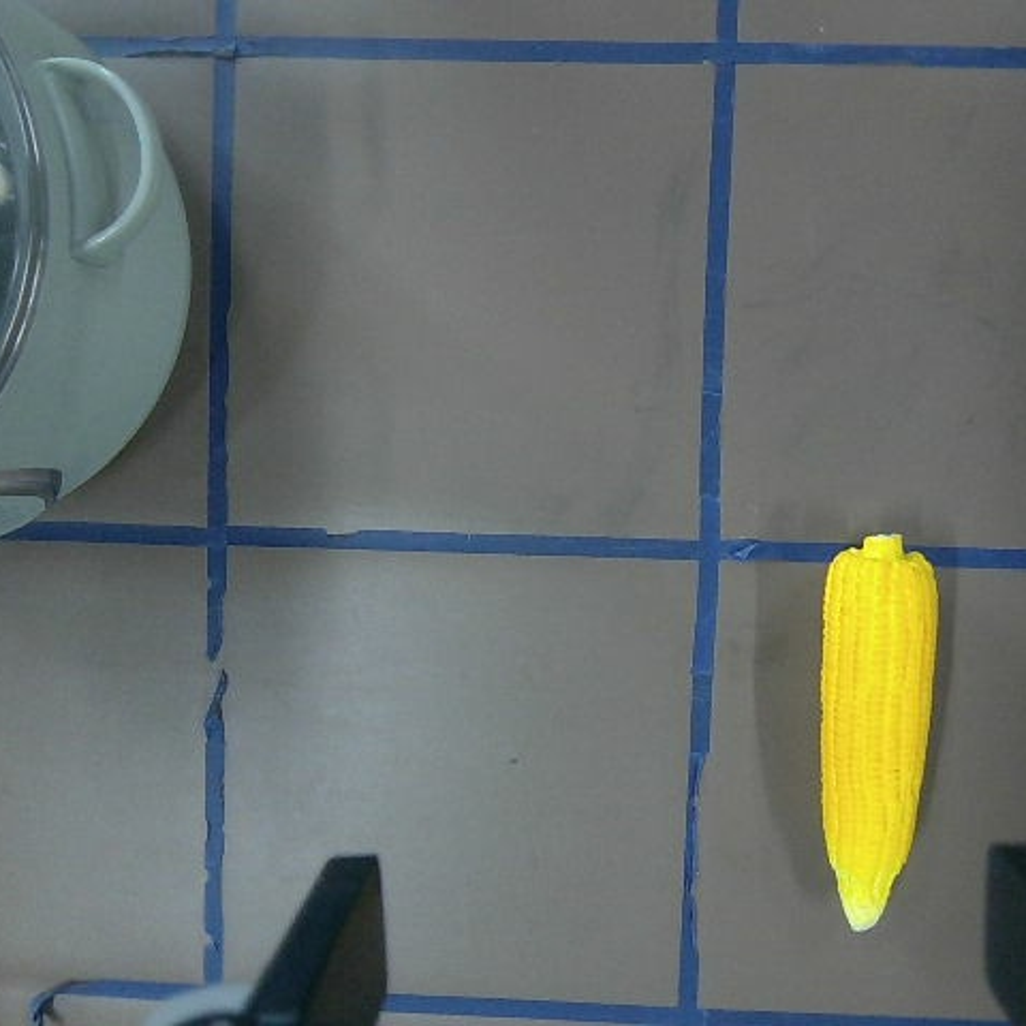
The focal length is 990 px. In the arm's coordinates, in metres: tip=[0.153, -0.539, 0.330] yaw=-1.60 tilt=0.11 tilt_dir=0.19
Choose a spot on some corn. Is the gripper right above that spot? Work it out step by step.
Corn: at (879, 588)
Spot straight below the gripper: (652, 633)
Gap right in the image ≈ 0.101 m
Gap up in the image ≈ 0.023 m
Image right, in the arm's axes = (cos(yaw), sin(yaw)) = (cos(-1.60), sin(-1.60)) = (-0.029, -1.000)
Image up, in the arm's axes = (-sin(yaw), cos(yaw)) = (1.000, -0.029)
Move = gap right × image right + gap up × image up = 0.101 × (-0.029, -1.000) + 0.023 × (1.000, -0.029) = (0.020, -0.102) m
Goal = tip + move = (0.153, -0.539) + (0.020, -0.102) = (0.173, -0.641) m
Distance to move = √(0.020² + (-0.102)²) = 0.104 m
Lined up (within 0.02 m)? 0.104 ≥ 0.02, so no
